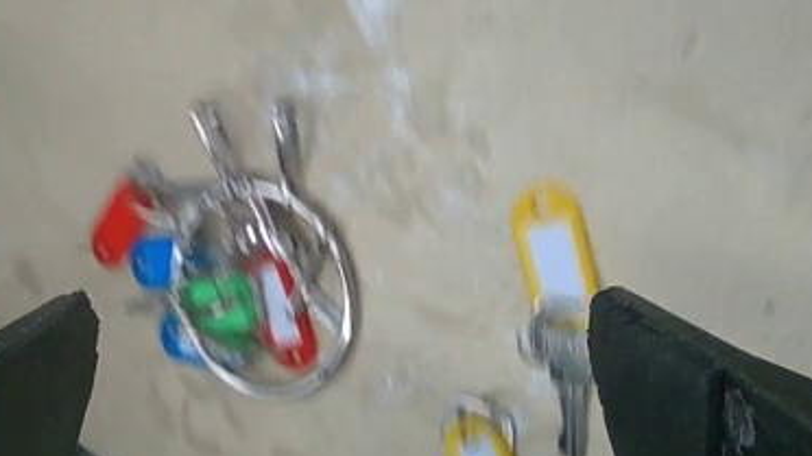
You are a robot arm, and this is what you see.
Looking at the picture, is the yellow tag at x=546, y=217 down or up from the red-tagged key at x=289, y=332? Just say which.
up
To reach the yellow tag at x=546, y=217, does the red-tagged key at x=289, y=332 need to go left or right, judging by the image?
right
Is the yellow tag at x=546, y=217 thinner than 0.01 m in width? Write 1 for yes and 0 for no.
0
